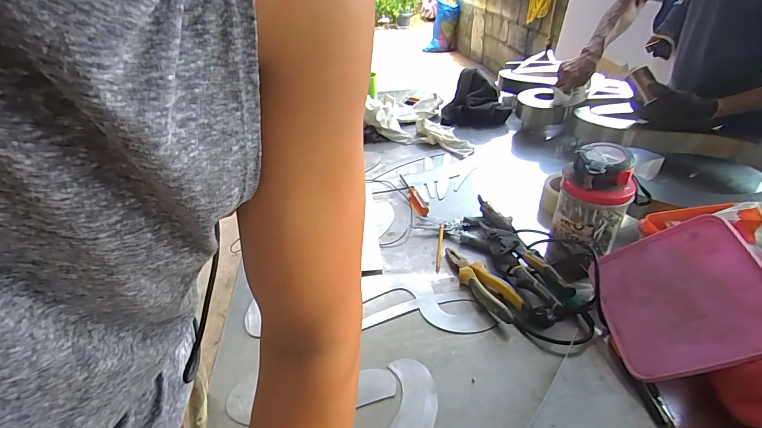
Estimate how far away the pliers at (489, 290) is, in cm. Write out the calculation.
Edge pixels: (444, 249), (520, 310)
True size across the view: about 16.8 cm
Apparent size = sqrt((520 - 444)^2 + (310 - 249)^2) = 97 px
Focal length: about 380 px
Distance = focal length * true size / apparent size = 380 * 16.8 / 97 = 65.8 cm
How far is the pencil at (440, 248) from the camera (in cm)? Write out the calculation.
Edge pixels: (442, 223), (437, 273)
True size across the view: about 9.6 cm
Apparent size = sqrt((442 - 437)^2 + (273 - 223)^2) = 50 px
Distance = focal length * true size / apparent size = 380 * 9.6 / 50 = 73.0 cm
